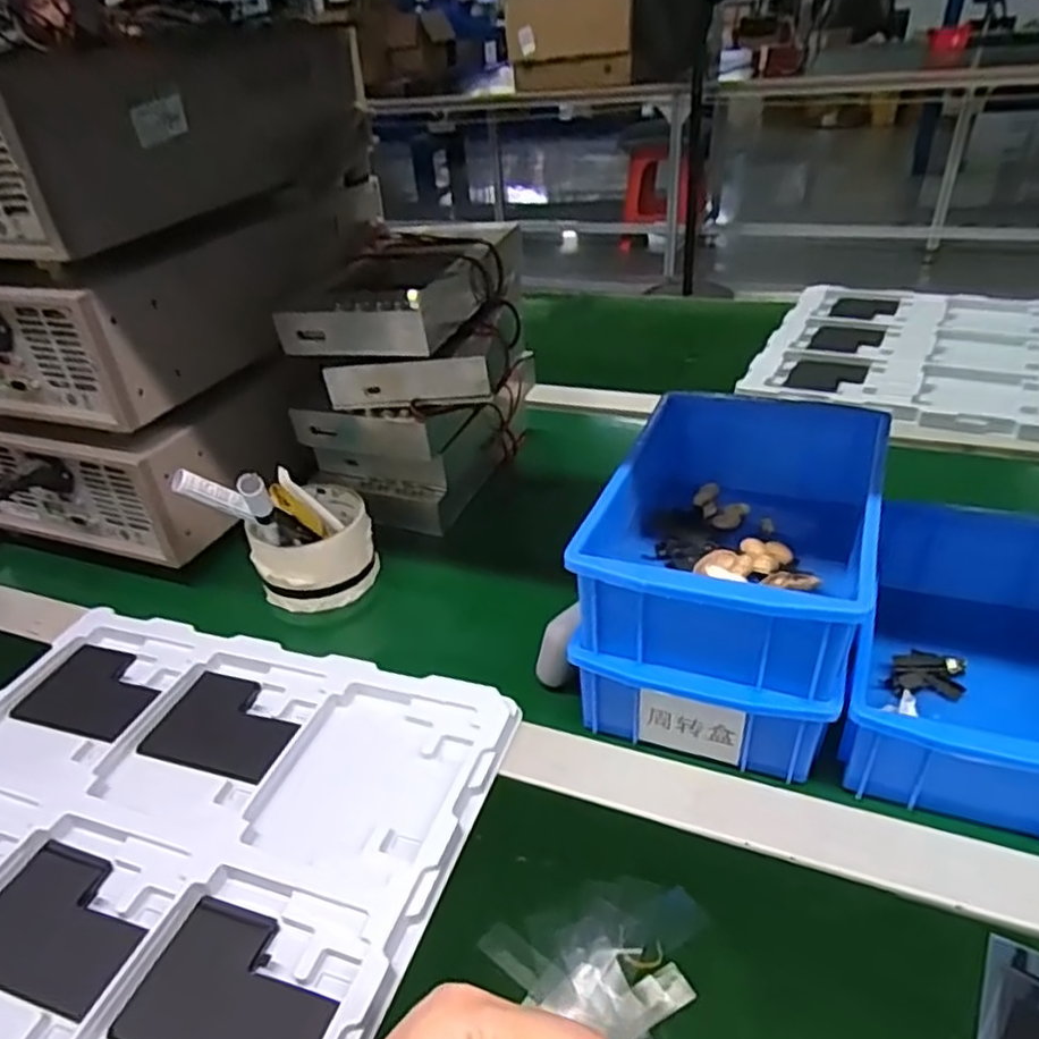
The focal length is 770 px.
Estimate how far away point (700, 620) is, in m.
0.40
